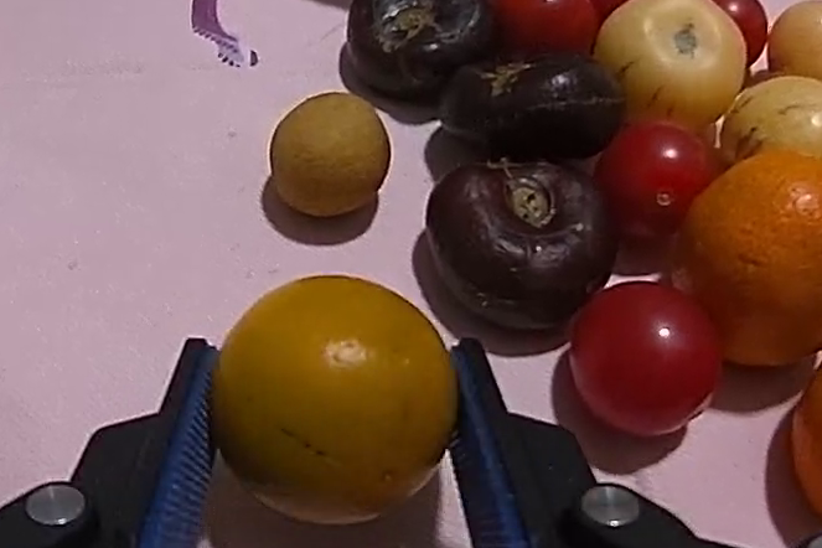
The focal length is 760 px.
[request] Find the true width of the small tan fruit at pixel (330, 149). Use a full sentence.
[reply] From the image, the width of the small tan fruit at pixel (330, 149) is estimated at 2.6 centimeters.
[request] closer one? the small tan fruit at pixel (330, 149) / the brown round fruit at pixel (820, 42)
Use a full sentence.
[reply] Measured from the camera, the closer of the small tan fruit at pixel (330, 149) and the brown round fruit at pixel (820, 42) is the small tan fruit.
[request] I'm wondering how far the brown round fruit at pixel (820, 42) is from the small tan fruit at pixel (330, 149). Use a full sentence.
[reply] The distance of the small tan fruit at pixel (330, 149) from the brown round fruit at pixel (820, 42) is about 15.2 centimeters.
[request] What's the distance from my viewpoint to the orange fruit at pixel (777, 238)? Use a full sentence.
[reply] The range from the camera to the orange fruit at pixel (777, 238) is 12.8 centimeters.
